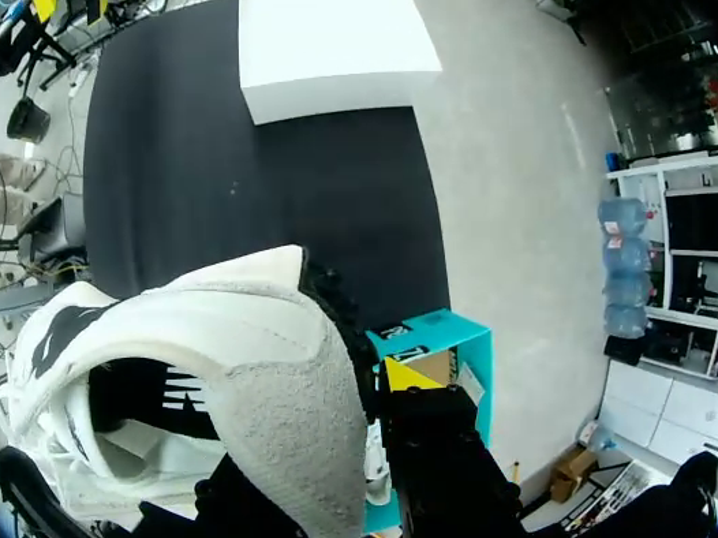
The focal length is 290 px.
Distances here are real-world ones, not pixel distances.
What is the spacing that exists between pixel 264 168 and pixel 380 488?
632 mm

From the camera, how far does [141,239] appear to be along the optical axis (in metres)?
0.418

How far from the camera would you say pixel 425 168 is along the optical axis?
522 mm

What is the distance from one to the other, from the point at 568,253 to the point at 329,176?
1855mm

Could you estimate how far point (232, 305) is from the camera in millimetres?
79

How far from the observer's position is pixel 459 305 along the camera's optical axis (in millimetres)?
1428

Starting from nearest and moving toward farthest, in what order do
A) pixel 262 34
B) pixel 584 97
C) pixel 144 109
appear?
pixel 262 34, pixel 144 109, pixel 584 97

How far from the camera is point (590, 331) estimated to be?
5.682 ft

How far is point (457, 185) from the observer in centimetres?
138.2

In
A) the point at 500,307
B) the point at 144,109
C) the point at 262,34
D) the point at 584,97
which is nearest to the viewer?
the point at 262,34

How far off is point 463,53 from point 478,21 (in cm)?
47.1

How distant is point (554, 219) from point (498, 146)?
0.618 metres

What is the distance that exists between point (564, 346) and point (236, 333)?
226.8cm

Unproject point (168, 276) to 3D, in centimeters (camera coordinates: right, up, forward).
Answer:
(-34.0, -1.7, 43.6)

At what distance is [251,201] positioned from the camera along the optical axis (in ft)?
1.510

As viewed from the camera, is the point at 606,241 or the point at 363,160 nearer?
the point at 363,160

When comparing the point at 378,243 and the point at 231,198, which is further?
the point at 378,243

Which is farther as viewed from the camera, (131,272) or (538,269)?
(538,269)

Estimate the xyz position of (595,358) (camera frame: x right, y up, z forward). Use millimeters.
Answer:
(2051, -809, 1797)

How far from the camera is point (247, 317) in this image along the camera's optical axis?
0.076 meters

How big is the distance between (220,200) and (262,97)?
0.190 m

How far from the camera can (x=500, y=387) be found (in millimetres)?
1544

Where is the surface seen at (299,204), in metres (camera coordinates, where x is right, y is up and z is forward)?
(-0.102, 0.110, 0.478)
